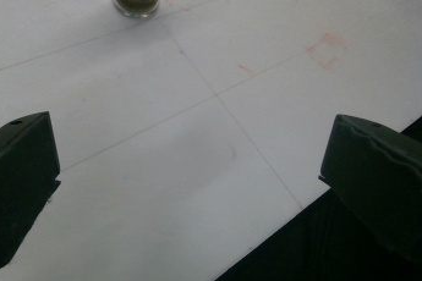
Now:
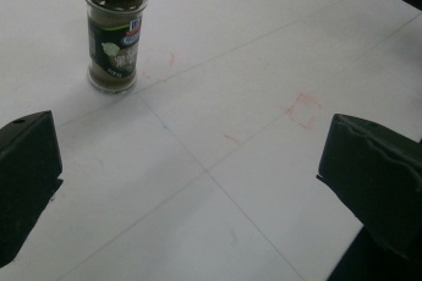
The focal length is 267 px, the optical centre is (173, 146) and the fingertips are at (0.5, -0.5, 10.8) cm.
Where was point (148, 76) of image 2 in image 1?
[171, 4]
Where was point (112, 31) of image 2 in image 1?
out of view
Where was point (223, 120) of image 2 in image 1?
[240, 51]
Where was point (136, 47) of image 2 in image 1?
out of view
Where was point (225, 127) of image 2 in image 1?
[241, 58]
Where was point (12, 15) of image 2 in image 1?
out of view
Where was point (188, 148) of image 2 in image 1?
[202, 73]
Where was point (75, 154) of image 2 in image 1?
[97, 68]
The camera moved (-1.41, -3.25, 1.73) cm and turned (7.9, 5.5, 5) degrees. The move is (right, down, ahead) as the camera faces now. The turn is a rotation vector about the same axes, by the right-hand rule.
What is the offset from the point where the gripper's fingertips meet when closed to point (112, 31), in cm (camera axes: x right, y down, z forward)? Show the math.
Match in image 1: out of view, so can't triangulate
Depth by eye ≈ 17.6 cm
Right of the camera = (x - centre x) · depth / focal length = (112 - 173) · 17.6 / 267 = -4.0 cm
Down from the camera = (y - centre y) · depth / focal length = (31 - 146) · 17.6 / 267 = -7.6 cm
From the fingertips = (right, down, depth) - fingertips = (-4.0, -7.6, 17.6) - (0.5, -0.5, 10.8) = (-4.5, -7.1, 6.8) cm
Is that point where the fingertips would close? no
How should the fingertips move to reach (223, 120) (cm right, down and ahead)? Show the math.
Match in image 1: (240, 51)
Lens distortion: small
Without the rotation = (240, 51) rotated by (-7.9, -5.5, -5) degrees = (205, 88)
Parallax in y = 88 - 120 = -32 px
Pixels from centre = 88 - 146 = -58 px
Depth = (focal length · move down - pixels from centre · move ahead) / parallax = (267 · (-3.25) - (-58) · 1.73) / (-32) = (-867.75 - (-100.34)) / (-32) = -767.41 / (-32) = 24.0 cm
Right of the camera = (x - centre x) · depth / focal length = (223 - 173) · 24.0 / 267 = 4.5 cm
Down from the camera = (y - centre y) · depth / focal length = (120 - 146) · 24.0 / 267 = -2.3 cm
From the fingertips = (right, down, depth) - fingertips = (4.5, -2.3, 24.0) - (0.5, -0.5, 10.8) = (4.0, -1.8, 13.2) cm
Is that point where the fingertips would close? no
